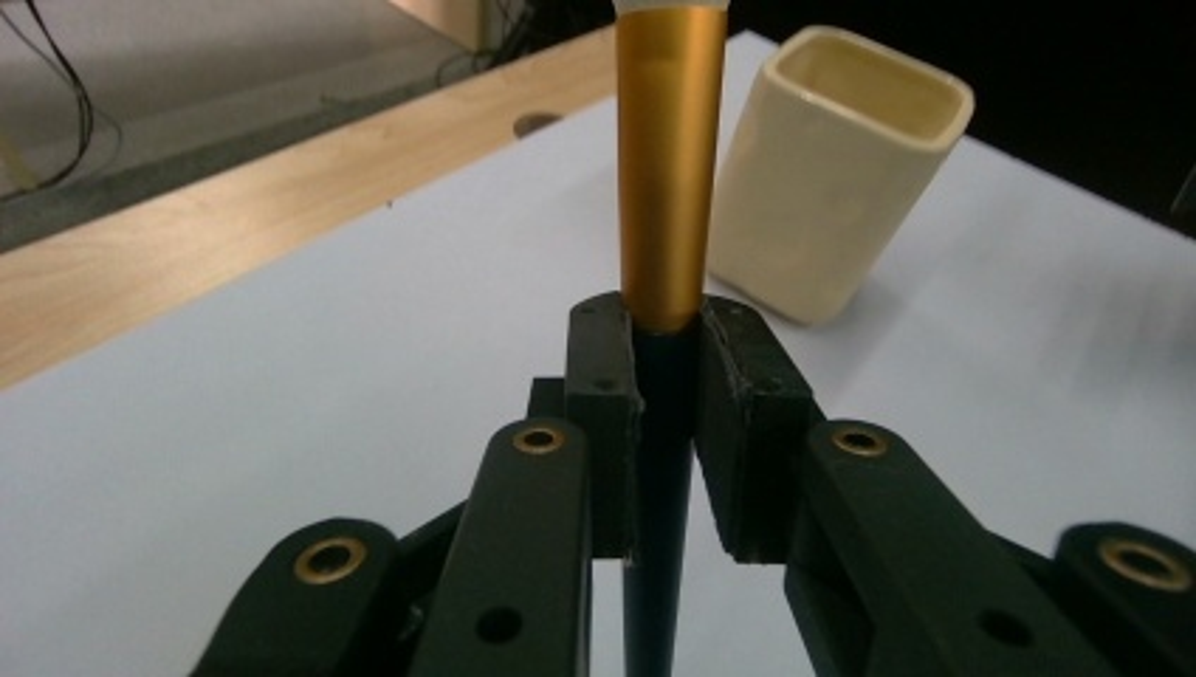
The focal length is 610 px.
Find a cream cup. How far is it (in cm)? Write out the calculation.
Location: (839, 170)
Edge pixels: (739, 122), (903, 216)
Apparent size = √((903 - 739)² + (216 - 122)²) = 189 px
Physical size ≈ 8.0 cm
Depth = focal length × physical size / apparent size = 610 × 8.0 / 189 = 25.8 cm
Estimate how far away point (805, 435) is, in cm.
7.5
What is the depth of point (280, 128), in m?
1.452
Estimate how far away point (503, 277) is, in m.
0.308
